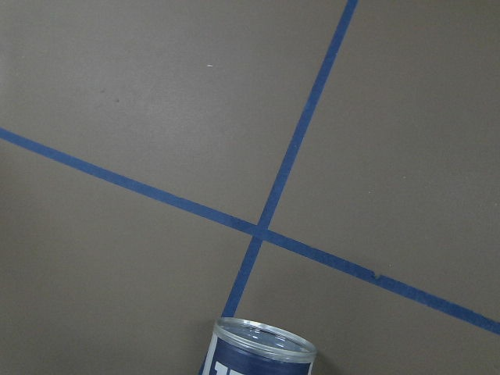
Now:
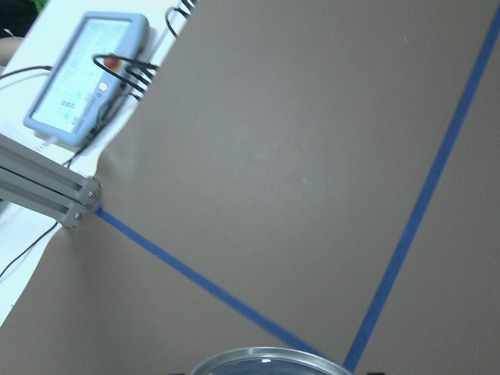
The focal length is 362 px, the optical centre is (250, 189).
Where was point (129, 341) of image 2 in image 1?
[27, 254]
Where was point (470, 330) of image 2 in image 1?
[359, 199]
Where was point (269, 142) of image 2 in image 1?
[176, 43]
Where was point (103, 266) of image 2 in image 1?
out of view
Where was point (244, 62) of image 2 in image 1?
out of view
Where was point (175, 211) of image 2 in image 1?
[72, 116]
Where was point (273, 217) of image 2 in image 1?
[183, 117]
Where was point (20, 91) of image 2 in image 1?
out of view
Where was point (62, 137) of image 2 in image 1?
out of view
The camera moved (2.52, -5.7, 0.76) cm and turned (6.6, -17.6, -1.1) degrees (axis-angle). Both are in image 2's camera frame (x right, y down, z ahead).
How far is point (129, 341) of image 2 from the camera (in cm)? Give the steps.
In image 1: (27, 254)
Lens distortion: small
With the camera's turn undone = (27, 254) rotated by (-6.6, 17.6, 1.1) degrees = (155, 284)
Parallax in y = 284 - 341 = -57 px
Pixels from centre = 284 - 189 = 95 px
Depth = (focal length * move down - pixels from centre * move ahead) / parallax = (362 * (-5.7) - 95 * 0.76) / (-57) = (-2063.4 - 72.2) / (-57) = -2135.6 / (-57) = 37.5 cm
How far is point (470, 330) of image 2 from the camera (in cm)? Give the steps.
In image 1: (359, 199)
Lens distortion: small
With the camera's turn undone = (359, 199) rotated by (-6.6, 17.6, 1.1) degrees = (499, 250)
Parallax in y = 250 - 330 = -80 px
Pixels from centre = 250 - 189 = 61 px
Depth = (focal length * move down - pixels from centre * move ahead) / parallax = (362 * (-5.7) - 61 * 0.76) / (-80) = (-2063.4 - 46.36) / (-80) = -2109.76 / (-80) = 26.4 cm
